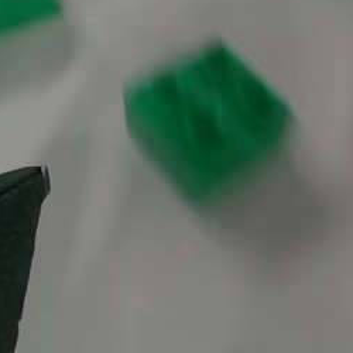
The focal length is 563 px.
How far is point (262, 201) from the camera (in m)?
0.15
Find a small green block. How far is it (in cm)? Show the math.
Position in the image: (206, 118)
Opposite edges: (163, 67), (253, 173)
Size in the image = √((253 - 163)² + (173 - 67)²) = 139 px
Physical size ≈ 3.6 cm
Depth = focal length × physical size / size in the image = 563 × 3.6 / 139 = 14.6 cm
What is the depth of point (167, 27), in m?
0.18
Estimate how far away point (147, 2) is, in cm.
18.5
